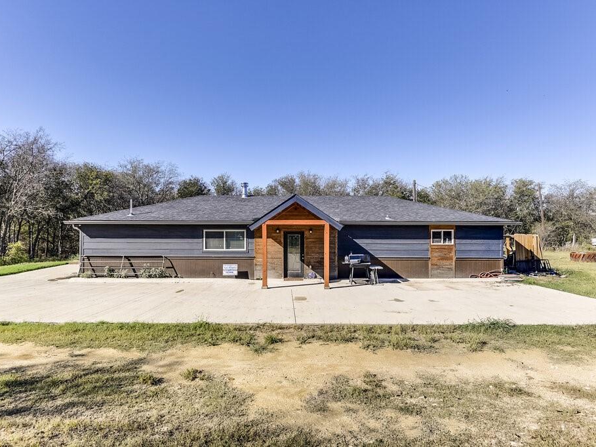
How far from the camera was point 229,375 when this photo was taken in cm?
376

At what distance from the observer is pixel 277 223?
10.6 m

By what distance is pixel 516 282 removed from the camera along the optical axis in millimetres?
11240

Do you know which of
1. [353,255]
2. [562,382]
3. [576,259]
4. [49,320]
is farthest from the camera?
[576,259]

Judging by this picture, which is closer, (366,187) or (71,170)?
(71,170)

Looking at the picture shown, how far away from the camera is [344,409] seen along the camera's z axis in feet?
9.89

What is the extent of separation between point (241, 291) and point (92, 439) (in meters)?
7.07

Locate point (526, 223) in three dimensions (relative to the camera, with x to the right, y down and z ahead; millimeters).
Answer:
(24163, -20, 30165)

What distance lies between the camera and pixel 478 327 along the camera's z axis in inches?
227

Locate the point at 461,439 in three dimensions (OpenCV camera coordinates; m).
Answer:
(1.47, 1.95, 2.57)

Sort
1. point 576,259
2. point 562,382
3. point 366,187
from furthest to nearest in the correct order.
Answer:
point 366,187
point 576,259
point 562,382

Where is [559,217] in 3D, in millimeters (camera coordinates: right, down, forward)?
(27085, -563, 29512)

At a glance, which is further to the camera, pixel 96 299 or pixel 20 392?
pixel 96 299

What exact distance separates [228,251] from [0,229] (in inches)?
658

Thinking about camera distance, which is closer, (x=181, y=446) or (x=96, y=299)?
(x=181, y=446)

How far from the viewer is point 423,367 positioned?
405 cm

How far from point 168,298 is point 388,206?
10.9m

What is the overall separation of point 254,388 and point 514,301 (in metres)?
8.28

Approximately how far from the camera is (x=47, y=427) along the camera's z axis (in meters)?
2.63

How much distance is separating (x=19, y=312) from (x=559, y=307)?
13.4 m

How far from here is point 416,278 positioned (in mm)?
12249

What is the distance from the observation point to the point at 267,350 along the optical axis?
4.61m

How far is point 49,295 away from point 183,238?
4.79m
